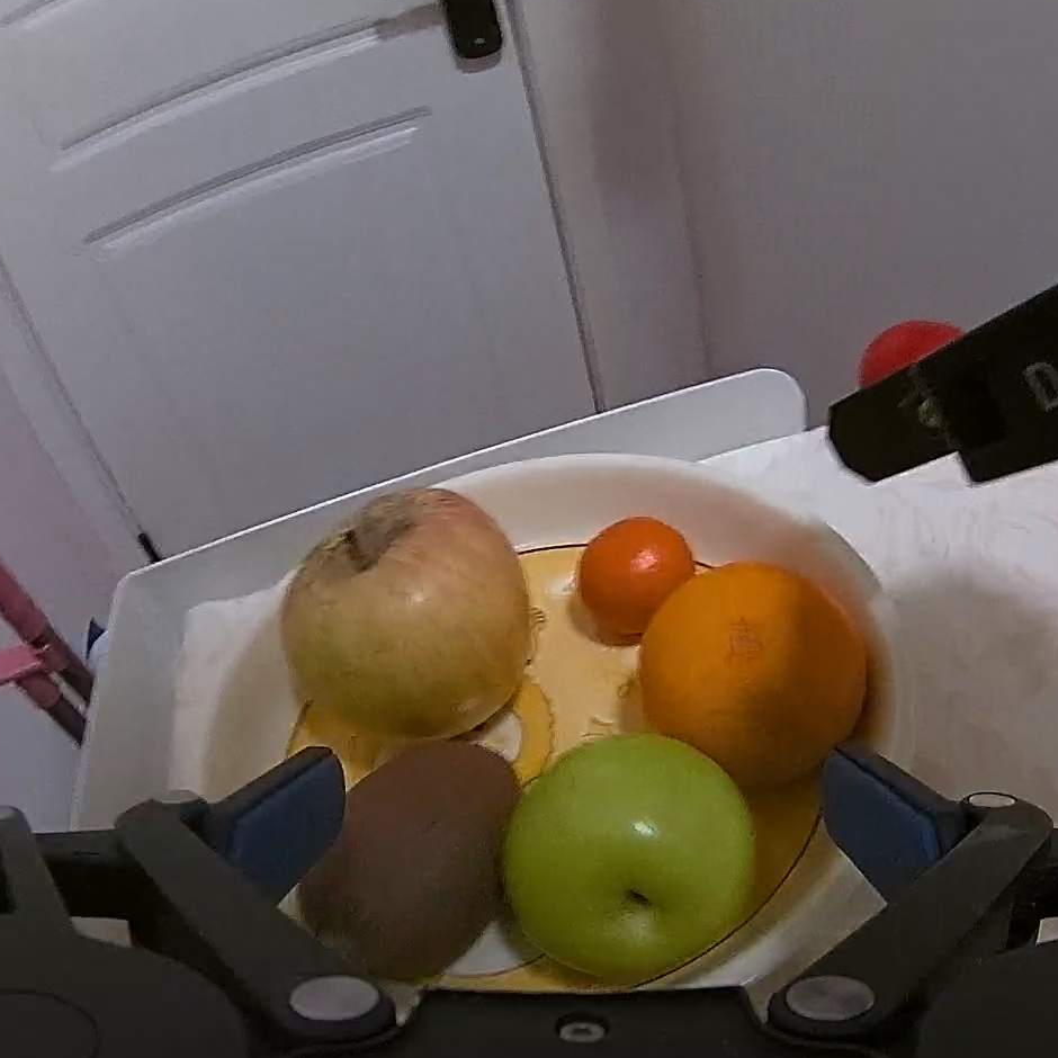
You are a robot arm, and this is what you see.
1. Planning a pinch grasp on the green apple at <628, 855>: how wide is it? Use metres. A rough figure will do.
0.05
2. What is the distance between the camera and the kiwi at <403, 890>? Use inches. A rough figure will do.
7
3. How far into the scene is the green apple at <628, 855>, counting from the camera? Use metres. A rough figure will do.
0.16
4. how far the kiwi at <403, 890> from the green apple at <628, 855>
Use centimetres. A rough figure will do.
5
